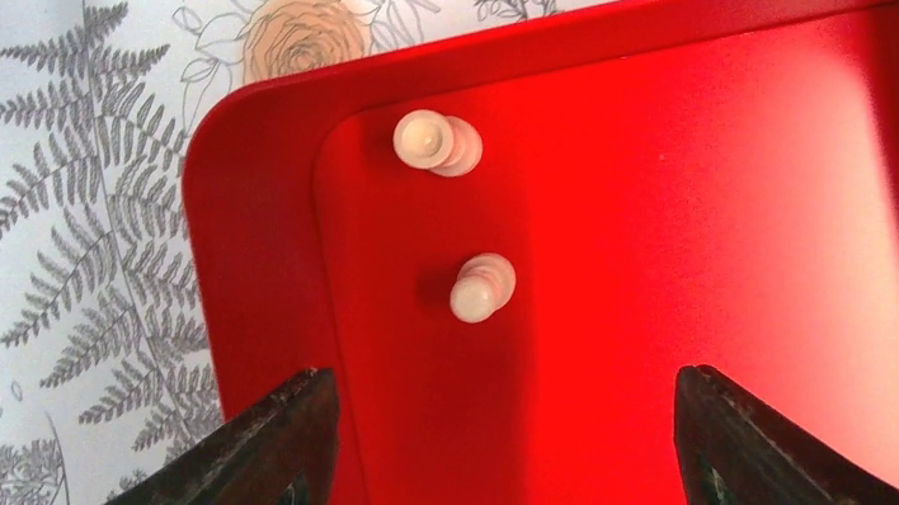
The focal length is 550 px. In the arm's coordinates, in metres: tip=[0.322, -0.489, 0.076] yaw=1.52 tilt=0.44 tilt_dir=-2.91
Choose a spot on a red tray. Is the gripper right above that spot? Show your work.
Red tray: pixel (743, 190)
Going straight down, the gripper lands at: (532, 318)
Gap right in the picture ≈ 0.056 m
Gap up in the picture ≈ 0.036 m
Picture right, in the arm's axes = (cos(yaw), sin(yaw)) = (cos(1.52), sin(1.52)) = (0.051, 0.999)
Picture up, in the arm's axes = (-sin(yaw), cos(yaw)) = (-0.999, 0.051)
Move = gap right × picture right + gap up × picture up = 0.056 × (0.051, 0.999) + 0.036 × (-0.999, 0.051) = (-0.033, 0.058) m
Goal = tip + move = (0.322, -0.489) + (-0.033, 0.058) = (0.289, -0.431) m
Length of the move = √((-0.033)² + 0.058²) = 0.067 m
Lined up (within 0.02 m)? 0.067 ≥ 0.02, so no
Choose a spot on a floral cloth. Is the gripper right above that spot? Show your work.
Floral cloth: pixel (145, 3)
Going straight down, the gripper lands at: (532, 318)
Gap right in the picture ≈ -0.120 m
Gap up in the picture ≈ 0.097 m
Picture right, in the arm's axes = (cos(yaw), sin(yaw)) = (cos(1.52), sin(1.52)) = (0.051, 0.999)
Picture up, in the arm's axes = (-sin(yaw), cos(yaw)) = (-0.999, 0.051)
Move = gap right × picture right + gap up × picture up = -0.120 × (0.051, 0.999) + 0.097 × (-0.999, 0.051) = (-0.103, -0.115) m
Goal = tip + move = (0.322, -0.489) + (-0.103, -0.115) = (0.219, -0.604) m
Length of the move = √((-0.103)² + (-0.115)²) = 0.154 m
Lined up (within 0.02 m)? 0.154 ≥ 0.02, so no
